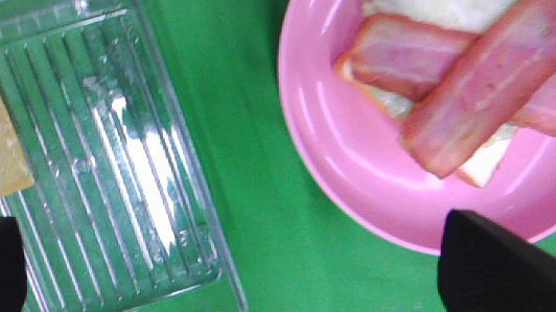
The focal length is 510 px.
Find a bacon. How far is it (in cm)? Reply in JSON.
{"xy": [507, 64], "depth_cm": 28.7}
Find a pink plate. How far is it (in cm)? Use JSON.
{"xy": [344, 139], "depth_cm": 30.8}
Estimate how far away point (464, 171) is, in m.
0.297
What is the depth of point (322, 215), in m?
0.318
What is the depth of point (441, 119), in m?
0.282
